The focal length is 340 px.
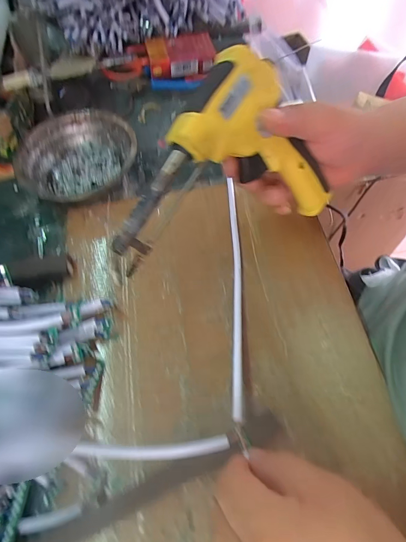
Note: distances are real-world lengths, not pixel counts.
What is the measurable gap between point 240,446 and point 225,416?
3.4 cm

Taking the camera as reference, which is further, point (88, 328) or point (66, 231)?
point (66, 231)

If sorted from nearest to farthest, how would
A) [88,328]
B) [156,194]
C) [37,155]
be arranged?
[156,194] → [88,328] → [37,155]

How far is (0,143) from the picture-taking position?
0.36 meters

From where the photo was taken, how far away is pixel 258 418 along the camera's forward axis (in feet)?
0.85

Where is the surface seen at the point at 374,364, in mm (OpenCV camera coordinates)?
(139, 76, 273)

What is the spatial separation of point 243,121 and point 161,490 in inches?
10.36

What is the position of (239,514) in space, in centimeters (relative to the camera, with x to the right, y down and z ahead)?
(1.8, 11.9, 16.5)

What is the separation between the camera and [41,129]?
0.38 meters

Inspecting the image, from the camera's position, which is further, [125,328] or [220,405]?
[125,328]

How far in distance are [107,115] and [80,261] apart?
0.575 ft

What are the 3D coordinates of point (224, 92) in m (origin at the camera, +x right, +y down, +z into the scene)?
(0.014, -0.121, 0.229)

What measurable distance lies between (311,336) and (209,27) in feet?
1.52

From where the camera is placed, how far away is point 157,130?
0.42 metres

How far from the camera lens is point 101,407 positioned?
263mm

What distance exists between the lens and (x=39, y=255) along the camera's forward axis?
34.8 centimetres

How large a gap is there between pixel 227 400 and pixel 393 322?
18.6 centimetres

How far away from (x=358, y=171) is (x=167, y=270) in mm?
201

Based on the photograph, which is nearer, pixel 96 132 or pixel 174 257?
pixel 174 257

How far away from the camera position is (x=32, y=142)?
377 mm

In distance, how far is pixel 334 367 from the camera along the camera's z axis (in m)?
0.27

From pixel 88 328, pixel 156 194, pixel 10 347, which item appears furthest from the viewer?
pixel 88 328

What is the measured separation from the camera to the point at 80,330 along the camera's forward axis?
0.29 m
